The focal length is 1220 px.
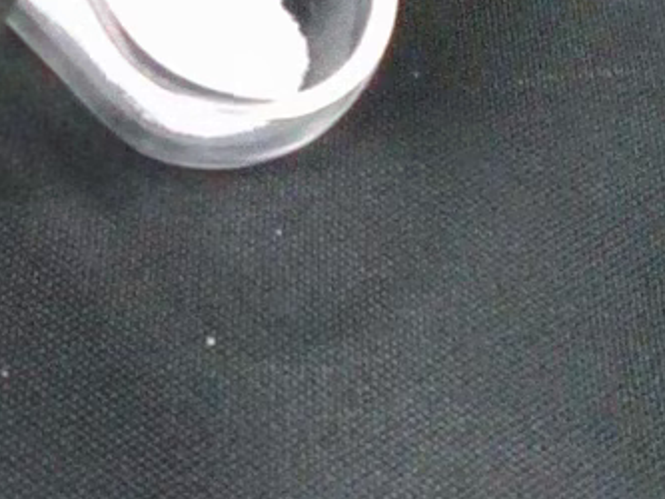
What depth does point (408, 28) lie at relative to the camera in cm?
14.7

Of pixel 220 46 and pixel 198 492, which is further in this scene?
pixel 220 46

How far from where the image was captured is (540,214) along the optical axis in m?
0.14

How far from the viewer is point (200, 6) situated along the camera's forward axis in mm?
140

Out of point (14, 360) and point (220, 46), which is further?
point (220, 46)

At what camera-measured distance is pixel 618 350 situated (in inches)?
5.10

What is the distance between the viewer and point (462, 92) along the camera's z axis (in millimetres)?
143

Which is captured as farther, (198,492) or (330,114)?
(330,114)

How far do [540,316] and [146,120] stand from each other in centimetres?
4.6

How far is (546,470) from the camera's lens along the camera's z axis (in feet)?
0.40

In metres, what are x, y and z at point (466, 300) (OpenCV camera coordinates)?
(0.014, 0.005, 0.129)

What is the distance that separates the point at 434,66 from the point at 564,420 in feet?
0.15

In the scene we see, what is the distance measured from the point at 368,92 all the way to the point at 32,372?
0.168 feet

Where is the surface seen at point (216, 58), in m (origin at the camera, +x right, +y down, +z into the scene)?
(-0.013, -0.021, 0.136)

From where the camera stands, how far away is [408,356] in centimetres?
12.4

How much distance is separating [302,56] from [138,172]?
0.02m

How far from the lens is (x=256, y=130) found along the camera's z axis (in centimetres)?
12.7

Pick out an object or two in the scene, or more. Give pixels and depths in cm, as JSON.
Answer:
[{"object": "weighing funnel", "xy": [338, 6], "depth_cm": 14.1}]
